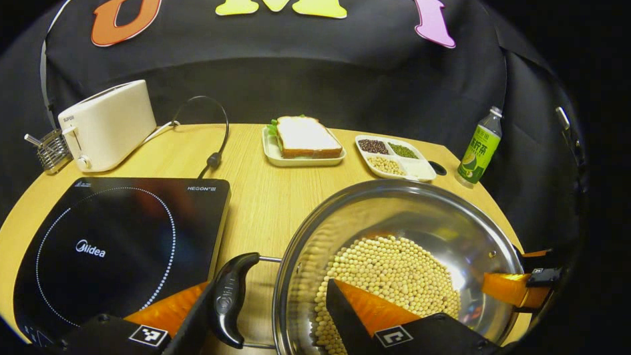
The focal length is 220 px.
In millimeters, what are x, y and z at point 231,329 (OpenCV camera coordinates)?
(-44, 98, 85)

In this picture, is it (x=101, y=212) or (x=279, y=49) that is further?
(x=279, y=49)

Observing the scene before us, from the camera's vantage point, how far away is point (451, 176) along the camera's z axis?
37.9cm

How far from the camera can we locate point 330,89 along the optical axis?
0.53 m

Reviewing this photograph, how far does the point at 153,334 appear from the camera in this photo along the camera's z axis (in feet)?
0.15

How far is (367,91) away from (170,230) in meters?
0.58

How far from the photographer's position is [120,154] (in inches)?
10.66

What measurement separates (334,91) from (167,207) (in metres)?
0.51

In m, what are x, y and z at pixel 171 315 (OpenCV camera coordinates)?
(-0.072, 0.082, 0.069)

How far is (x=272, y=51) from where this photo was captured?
1.450 feet

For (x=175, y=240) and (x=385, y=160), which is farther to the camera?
(x=385, y=160)

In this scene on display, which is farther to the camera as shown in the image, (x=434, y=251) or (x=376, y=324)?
(x=434, y=251)

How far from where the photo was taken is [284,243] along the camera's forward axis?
218 mm

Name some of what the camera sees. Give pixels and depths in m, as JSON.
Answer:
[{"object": "soybeans", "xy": [394, 279], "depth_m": 0.181}, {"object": "counter", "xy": [254, 205], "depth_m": 0.257}, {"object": "pot", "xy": [454, 225], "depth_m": 0.213}, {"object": "induction cooktop", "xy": [120, 245], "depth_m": 0.117}]

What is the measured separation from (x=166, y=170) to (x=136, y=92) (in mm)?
228

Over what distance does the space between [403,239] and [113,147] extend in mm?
483

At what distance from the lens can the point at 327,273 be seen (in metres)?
0.18

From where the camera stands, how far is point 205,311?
88 millimetres
